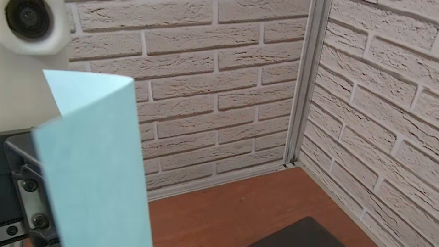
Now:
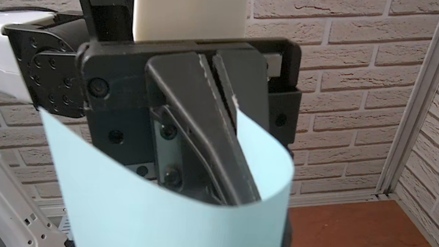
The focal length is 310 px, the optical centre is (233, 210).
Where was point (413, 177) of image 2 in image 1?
[312, 143]
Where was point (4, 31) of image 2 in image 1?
moved
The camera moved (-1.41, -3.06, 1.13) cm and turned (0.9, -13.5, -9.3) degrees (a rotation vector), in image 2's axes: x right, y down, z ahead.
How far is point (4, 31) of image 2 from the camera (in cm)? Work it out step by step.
Match in image 1: it moved, so can't triangulate
Depth by eye ≈ 22.4 cm
